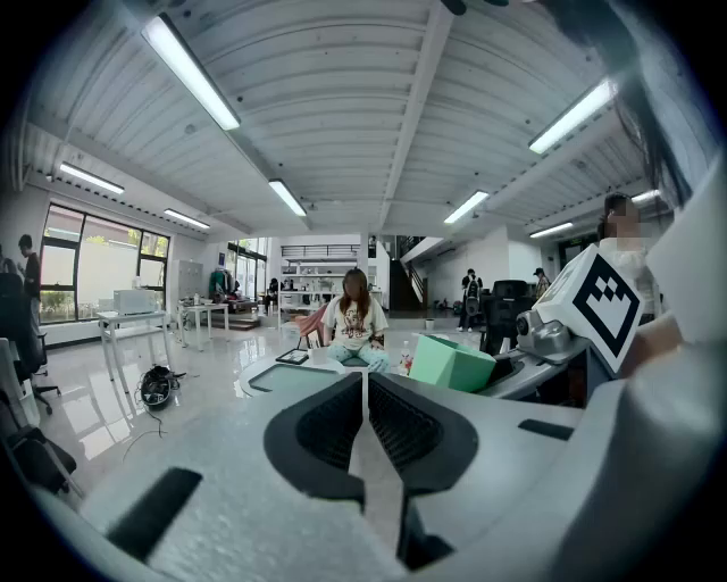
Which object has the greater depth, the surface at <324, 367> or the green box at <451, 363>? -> the surface at <324, 367>
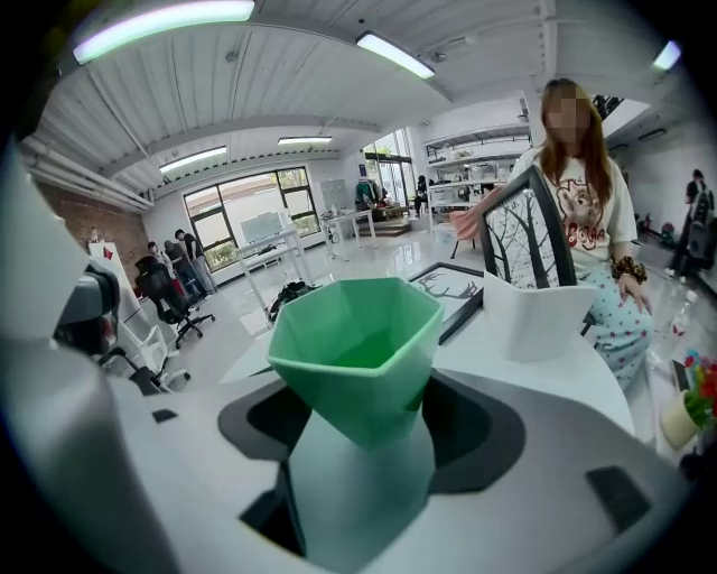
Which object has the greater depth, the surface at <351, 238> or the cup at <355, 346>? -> the surface at <351, 238>
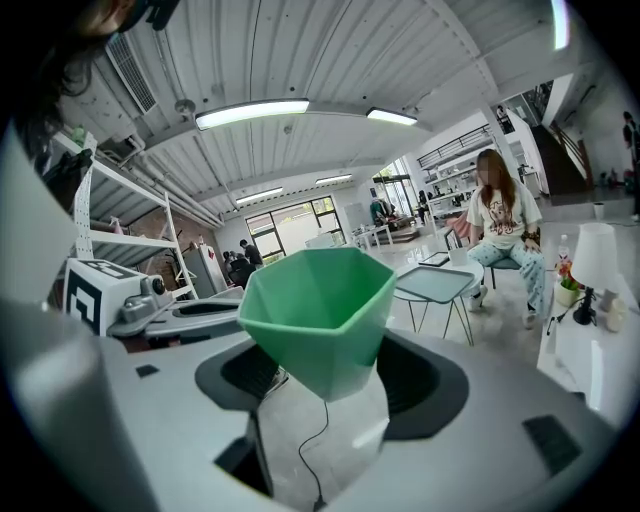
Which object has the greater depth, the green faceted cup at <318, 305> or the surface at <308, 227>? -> the surface at <308, 227>
